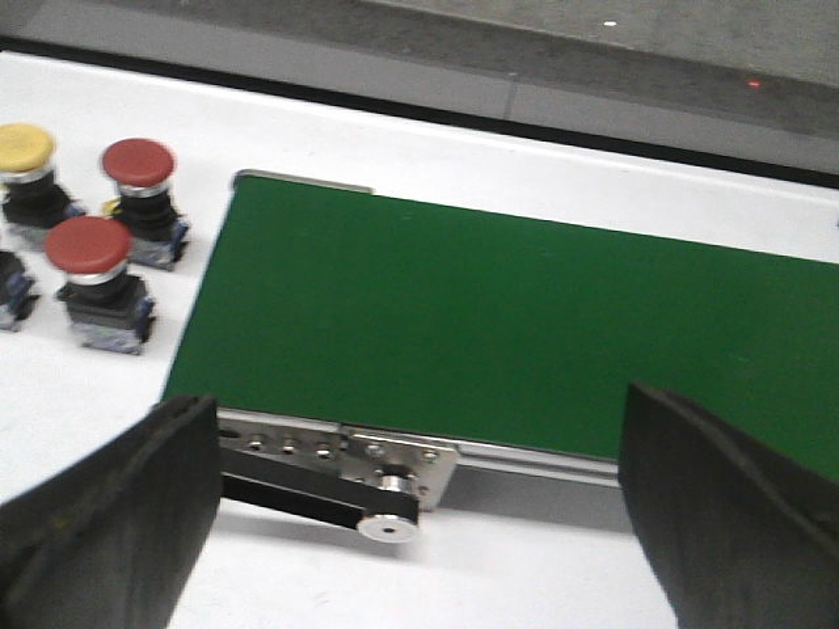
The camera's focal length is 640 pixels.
how much the gripper must go left-right, up-down and front-back for touching the yellow button @ (28, 147)?
1. 8.1 inches to the right; 0.8 inches down; 10.1 inches forward
2. 8.1 inches to the left; 0.8 inches down; 10.1 inches forward
3. 8.1 inches to the right; 0.8 inches up; 10.1 inches forward
4. 8.1 inches to the left; 0.8 inches up; 10.1 inches forward
4
Looking at the image, is the red button @ (140, 163) situated on the gripper's left or right?
1. left
2. right
1
Seen from my wrist camera, is the red button @ (140, 163) above or below my line, and how far in inches?
0.4 inches up
how much further does the gripper need to advance to be level with the red button @ (140, 163)
1. 14.3 inches
2. 20.1 inches
3. 10.2 inches
3
